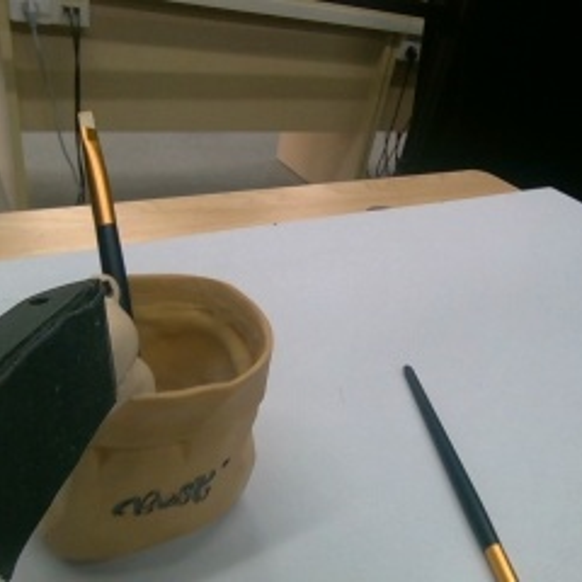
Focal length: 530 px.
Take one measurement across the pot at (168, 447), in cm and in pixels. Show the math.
Actual span ≈ 10.1 cm
Edges: (130, 553), (221, 281)
Apparent span = √((221 − 130)² + (553 − 281)²) = 287 px
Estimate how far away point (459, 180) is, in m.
0.656
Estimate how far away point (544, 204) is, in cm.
57.4
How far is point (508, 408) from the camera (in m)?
0.295
